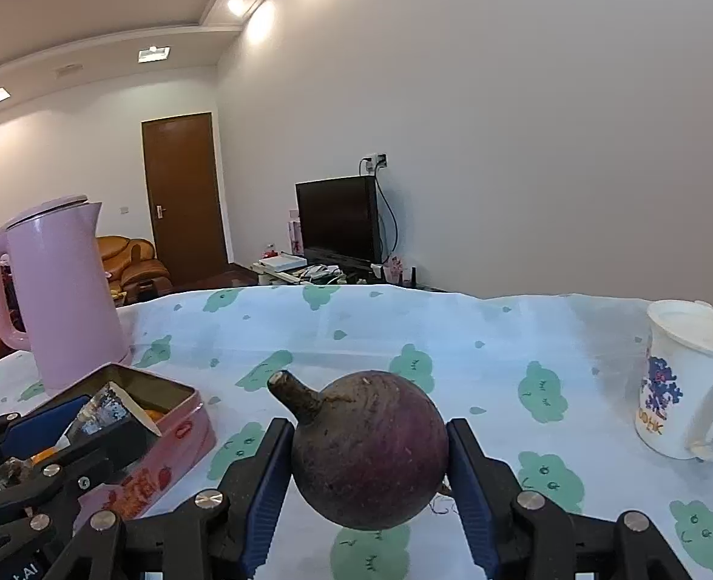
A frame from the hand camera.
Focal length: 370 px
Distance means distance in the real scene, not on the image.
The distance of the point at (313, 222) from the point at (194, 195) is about 2.55 meters.
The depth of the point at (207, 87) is 3.85 meters.
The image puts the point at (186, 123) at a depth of 3.83 meters.
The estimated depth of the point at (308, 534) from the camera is 0.18 meters.
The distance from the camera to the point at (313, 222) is 2.25 meters.
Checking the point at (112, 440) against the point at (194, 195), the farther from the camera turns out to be the point at (194, 195).
